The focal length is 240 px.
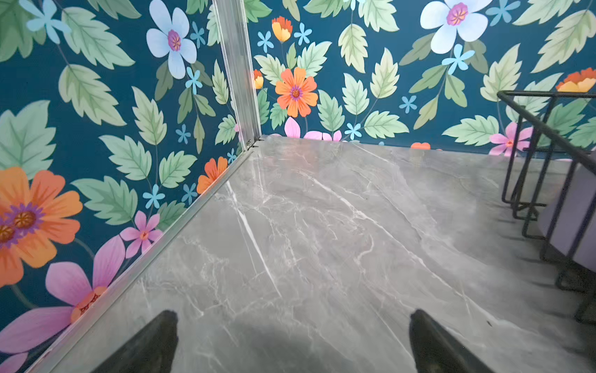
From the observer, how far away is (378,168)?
1.205ft

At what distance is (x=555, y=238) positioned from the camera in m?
0.206

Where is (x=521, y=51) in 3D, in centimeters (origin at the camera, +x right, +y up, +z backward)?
(31.5, 17.7, -33.8)

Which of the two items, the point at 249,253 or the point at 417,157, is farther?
the point at 417,157

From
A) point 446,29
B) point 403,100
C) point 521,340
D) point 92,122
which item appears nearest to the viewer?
point 521,340

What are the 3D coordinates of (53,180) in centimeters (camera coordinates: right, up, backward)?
(-24.1, 0.6, -22.7)

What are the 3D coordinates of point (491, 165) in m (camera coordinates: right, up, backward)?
(0.289, 0.029, -0.355)

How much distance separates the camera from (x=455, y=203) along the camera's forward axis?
0.294 metres

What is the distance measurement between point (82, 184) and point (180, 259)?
131 millimetres

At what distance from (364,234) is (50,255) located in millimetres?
324

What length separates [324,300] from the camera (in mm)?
206

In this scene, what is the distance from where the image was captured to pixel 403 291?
20.8 centimetres

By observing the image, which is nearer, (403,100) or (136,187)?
(136,187)

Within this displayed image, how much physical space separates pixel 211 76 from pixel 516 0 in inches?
17.92

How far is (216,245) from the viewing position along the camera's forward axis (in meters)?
0.262

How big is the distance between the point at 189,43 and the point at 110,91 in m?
0.152

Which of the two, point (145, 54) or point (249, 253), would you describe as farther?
point (145, 54)

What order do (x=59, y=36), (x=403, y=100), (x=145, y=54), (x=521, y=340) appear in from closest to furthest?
(x=521, y=340) < (x=59, y=36) < (x=145, y=54) < (x=403, y=100)

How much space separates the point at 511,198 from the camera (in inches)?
11.28

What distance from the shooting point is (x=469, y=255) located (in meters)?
0.233

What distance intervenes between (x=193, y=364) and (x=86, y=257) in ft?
0.624

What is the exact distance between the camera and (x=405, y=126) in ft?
1.424

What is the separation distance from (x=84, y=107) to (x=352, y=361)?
33.9 centimetres
